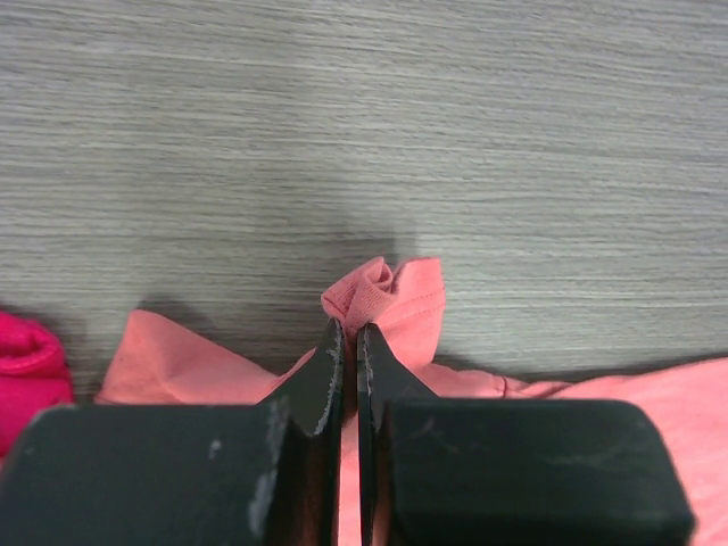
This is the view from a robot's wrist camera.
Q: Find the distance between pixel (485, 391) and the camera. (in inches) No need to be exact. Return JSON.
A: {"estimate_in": 8}
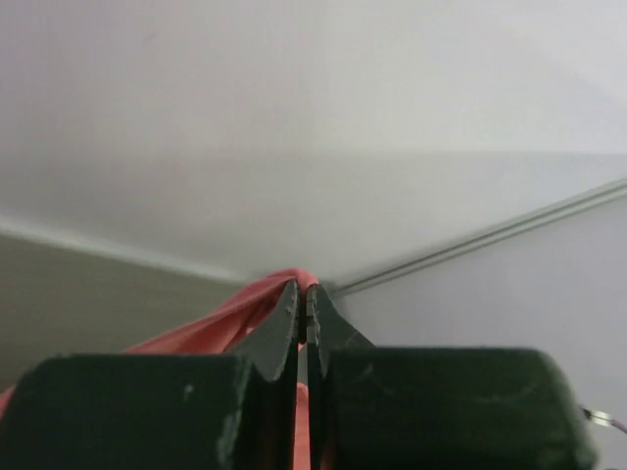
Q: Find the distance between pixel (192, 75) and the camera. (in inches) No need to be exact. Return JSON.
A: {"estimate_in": 15}
